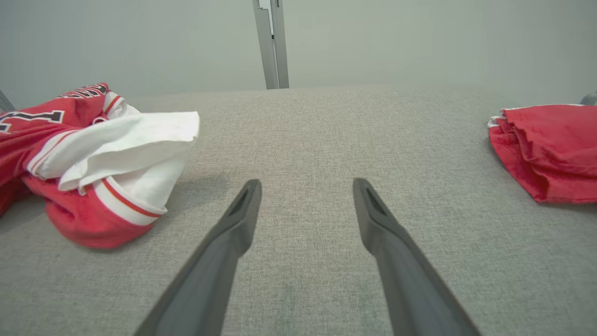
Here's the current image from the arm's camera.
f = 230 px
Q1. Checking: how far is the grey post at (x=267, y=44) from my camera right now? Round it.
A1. Estimated at 0.59 m.

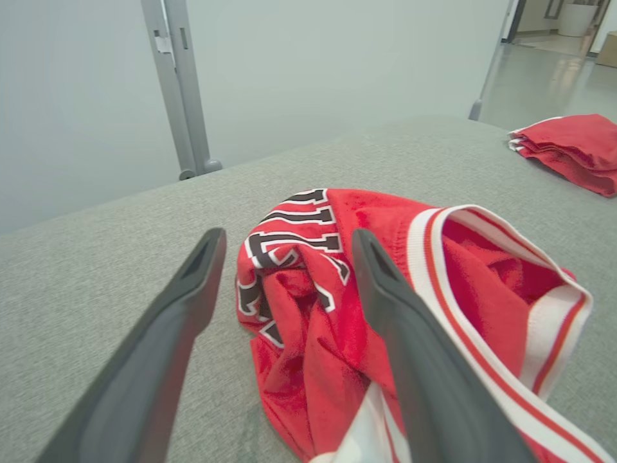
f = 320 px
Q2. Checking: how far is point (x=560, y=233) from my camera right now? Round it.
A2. Estimated at 0.30 m.

